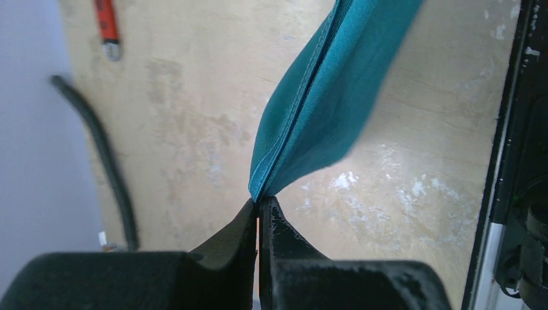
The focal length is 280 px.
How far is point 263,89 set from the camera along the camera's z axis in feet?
1.222

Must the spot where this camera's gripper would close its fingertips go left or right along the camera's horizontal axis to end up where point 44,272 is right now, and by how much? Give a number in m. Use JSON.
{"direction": "left", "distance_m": 0.020}

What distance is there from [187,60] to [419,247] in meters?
0.409

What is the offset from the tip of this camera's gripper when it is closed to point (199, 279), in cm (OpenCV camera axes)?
(-0.4, -0.6, -10.5)

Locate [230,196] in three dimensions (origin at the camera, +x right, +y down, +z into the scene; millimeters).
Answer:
(-76, 61, 444)

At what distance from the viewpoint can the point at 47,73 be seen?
21.31 inches

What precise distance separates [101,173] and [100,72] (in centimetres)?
21.6

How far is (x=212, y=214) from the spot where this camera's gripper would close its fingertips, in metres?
0.347

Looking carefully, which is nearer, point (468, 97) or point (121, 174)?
point (468, 97)

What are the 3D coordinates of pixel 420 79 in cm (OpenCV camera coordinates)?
(15.0, -8.3, 29.1)

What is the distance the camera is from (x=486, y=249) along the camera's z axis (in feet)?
0.986

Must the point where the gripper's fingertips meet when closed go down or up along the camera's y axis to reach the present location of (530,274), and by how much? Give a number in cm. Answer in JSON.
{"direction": "down", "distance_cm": 5.4}

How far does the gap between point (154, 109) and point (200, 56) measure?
135mm

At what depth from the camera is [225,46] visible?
15.04 inches

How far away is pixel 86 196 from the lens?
631mm

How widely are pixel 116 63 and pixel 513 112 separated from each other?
56.9cm

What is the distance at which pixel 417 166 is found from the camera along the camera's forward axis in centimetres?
31.3

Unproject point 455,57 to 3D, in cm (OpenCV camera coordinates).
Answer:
(17.6, -10.0, 27.3)

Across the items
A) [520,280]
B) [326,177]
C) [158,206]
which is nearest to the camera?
[520,280]

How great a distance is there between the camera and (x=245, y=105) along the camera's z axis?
0.391 metres

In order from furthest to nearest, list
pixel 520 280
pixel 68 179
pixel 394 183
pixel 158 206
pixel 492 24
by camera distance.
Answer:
pixel 68 179, pixel 158 206, pixel 394 183, pixel 492 24, pixel 520 280

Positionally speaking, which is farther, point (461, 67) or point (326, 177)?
point (326, 177)

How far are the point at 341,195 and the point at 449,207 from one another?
0.400 feet

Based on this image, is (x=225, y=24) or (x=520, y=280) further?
(x=225, y=24)

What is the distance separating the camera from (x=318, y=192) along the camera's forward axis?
14.77 inches

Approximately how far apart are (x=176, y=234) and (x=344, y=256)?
12.53 inches

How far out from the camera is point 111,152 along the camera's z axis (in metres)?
0.544
